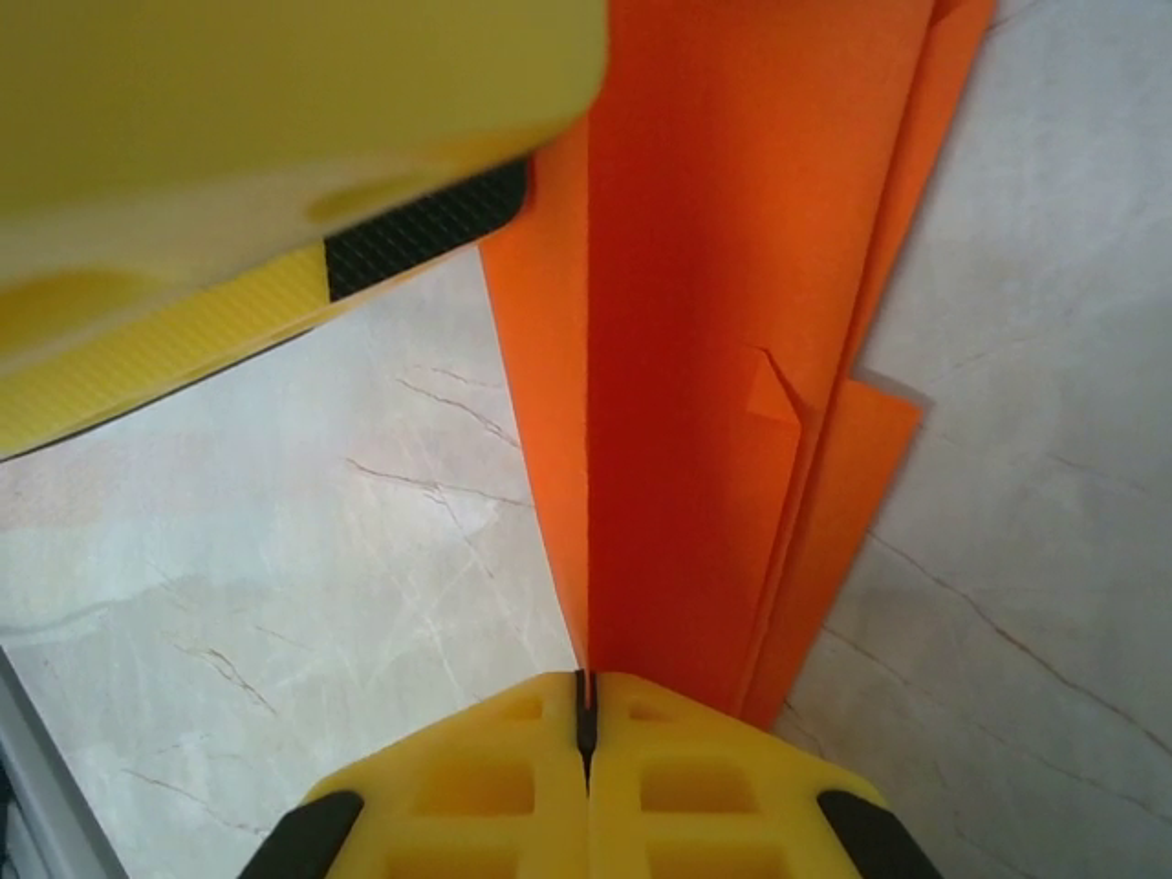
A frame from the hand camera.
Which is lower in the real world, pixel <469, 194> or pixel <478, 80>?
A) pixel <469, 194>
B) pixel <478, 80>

A) pixel <469, 194>

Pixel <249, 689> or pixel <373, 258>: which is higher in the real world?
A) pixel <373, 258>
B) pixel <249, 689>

A) pixel <373, 258>

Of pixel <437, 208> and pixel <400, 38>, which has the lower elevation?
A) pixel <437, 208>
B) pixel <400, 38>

A) pixel <437, 208>

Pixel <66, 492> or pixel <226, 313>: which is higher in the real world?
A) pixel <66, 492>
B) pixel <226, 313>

B) pixel <226, 313>

